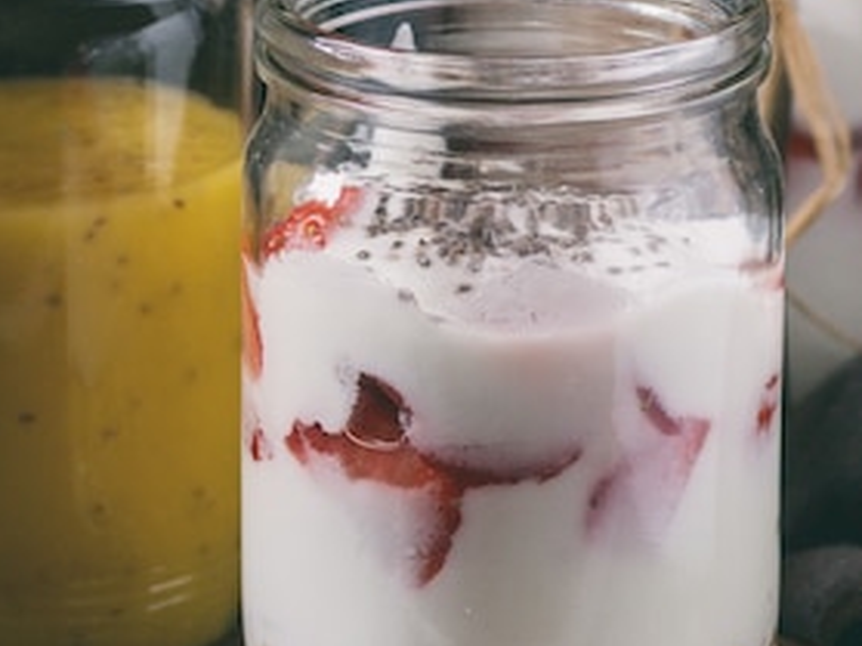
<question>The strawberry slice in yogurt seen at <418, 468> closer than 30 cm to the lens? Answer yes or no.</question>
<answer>No.</answer>
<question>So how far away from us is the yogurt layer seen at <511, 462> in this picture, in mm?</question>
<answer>About 701 mm.</answer>
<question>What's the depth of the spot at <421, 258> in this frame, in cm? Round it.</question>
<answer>About 70 cm.</answer>
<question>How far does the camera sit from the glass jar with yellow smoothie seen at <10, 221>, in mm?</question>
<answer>About 779 mm.</answer>
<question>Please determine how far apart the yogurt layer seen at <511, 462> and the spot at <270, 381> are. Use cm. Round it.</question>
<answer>About 4 cm.</answer>
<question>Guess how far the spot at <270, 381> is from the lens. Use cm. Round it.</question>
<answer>About 72 cm.</answer>
